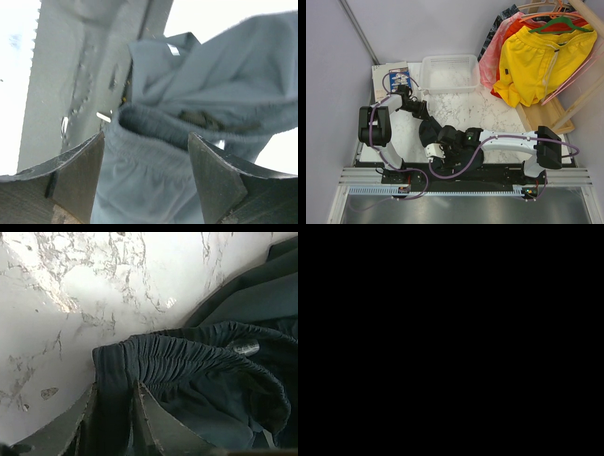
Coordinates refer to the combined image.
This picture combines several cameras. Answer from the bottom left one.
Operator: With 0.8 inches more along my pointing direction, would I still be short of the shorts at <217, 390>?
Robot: yes
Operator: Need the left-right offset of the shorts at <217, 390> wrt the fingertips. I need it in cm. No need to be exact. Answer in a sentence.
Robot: The horizontal offset in the image from the tool tip to the shorts at <217, 390> is 8 centimeters to the right.
